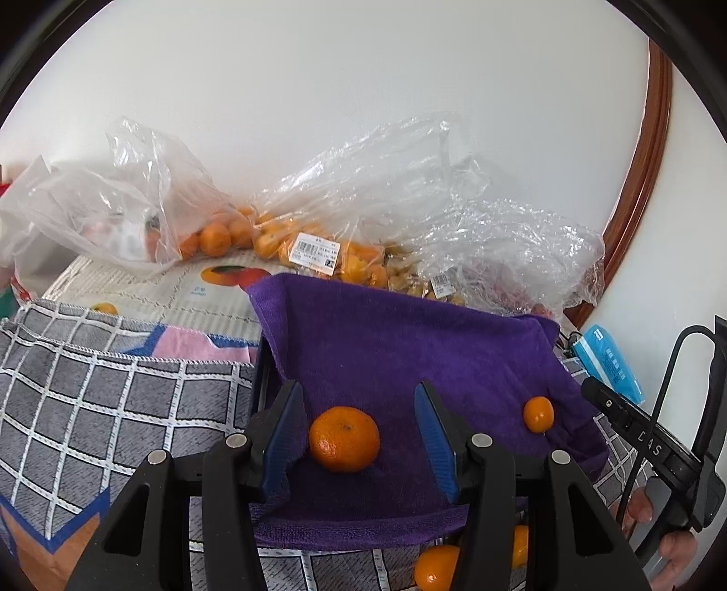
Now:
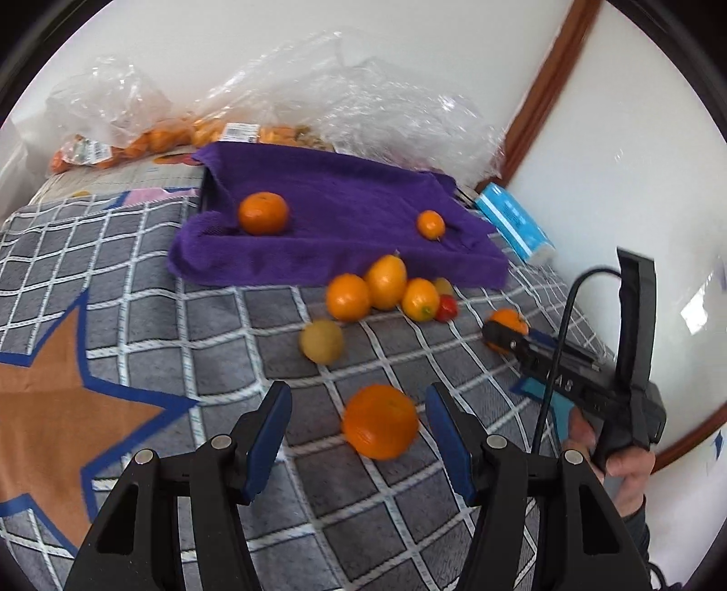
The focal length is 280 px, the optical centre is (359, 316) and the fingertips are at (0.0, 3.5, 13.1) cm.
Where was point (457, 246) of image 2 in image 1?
[560, 434]
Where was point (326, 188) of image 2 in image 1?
[420, 356]
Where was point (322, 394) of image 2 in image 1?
out of view
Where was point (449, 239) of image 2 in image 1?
[553, 424]
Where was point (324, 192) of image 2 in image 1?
[418, 364]
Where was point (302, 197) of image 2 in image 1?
[392, 375]
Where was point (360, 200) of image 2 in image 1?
[460, 376]
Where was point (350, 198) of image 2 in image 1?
[449, 374]
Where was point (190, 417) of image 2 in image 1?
out of view
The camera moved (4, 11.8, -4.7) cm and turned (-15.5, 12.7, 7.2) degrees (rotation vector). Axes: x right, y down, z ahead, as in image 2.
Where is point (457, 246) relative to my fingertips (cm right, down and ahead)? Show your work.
In image 1: (560, 434)
Lens distortion: too large to triangulate
Estimated depth ≈ 32.8 cm
Right of the camera ≈ 12.3 cm
Down from the camera ≈ -8.7 cm
From the fingertips = (right, down, depth) − fingertips = (12.3, -8.7, 32.8) − (0.0, 3.5, 13.1) = (12.3, -12.2, 19.7) cm
Between the fingers? no
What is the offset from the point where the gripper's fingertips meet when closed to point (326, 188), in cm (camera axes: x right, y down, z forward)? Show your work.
In image 1: (420, 356)
Lens distortion: too large to triangulate
Estimated depth ≈ 31.6 cm
Right of the camera ≈ -4.0 cm
Down from the camera ≈ -15.6 cm
From the fingertips = (right, down, depth) − fingertips = (-4.0, -15.6, 31.6) − (0.0, 3.5, 13.1) = (-4.0, -19.1, 18.5) cm
Between the fingers? no
